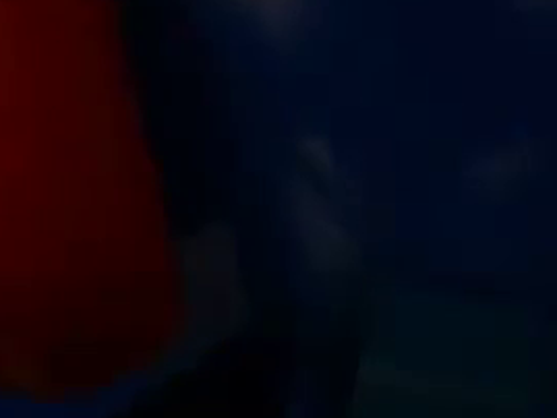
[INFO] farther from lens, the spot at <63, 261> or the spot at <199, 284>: the spot at <199, 284>
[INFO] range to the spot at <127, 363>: 8.4 centimetres
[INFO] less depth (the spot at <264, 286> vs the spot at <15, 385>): the spot at <15, 385>
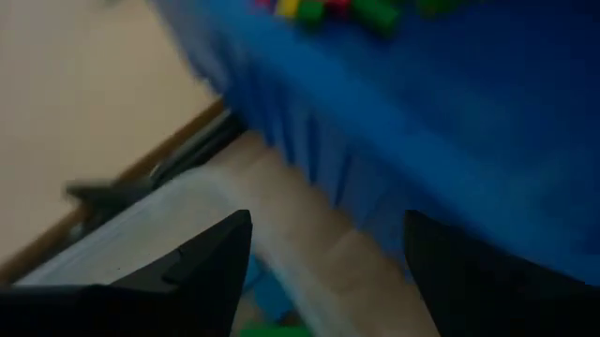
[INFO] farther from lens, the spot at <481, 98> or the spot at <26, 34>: the spot at <26, 34>
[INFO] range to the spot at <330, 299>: 28.3 centimetres
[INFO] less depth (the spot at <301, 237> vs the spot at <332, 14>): the spot at <301, 237>
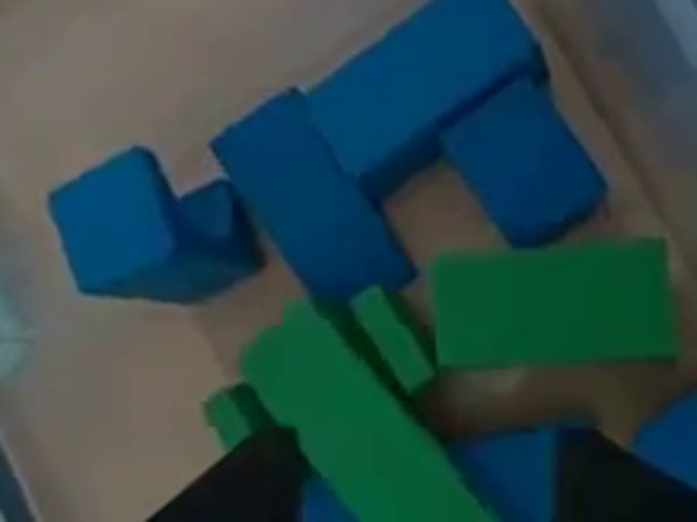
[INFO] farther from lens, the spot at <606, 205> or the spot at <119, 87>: the spot at <119, 87>
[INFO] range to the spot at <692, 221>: 29.0 centimetres
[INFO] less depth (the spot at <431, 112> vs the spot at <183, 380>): the spot at <431, 112>
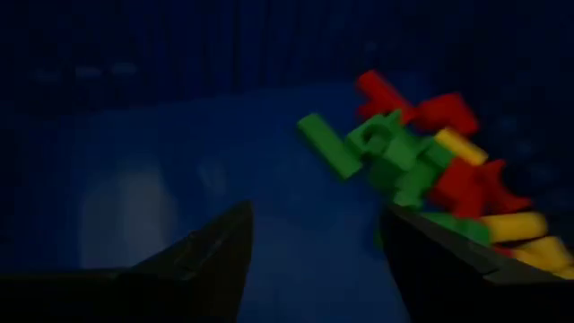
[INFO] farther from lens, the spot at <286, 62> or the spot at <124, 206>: the spot at <286, 62>
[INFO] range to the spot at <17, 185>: 26.8 centimetres
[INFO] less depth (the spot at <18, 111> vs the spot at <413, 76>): the spot at <18, 111>
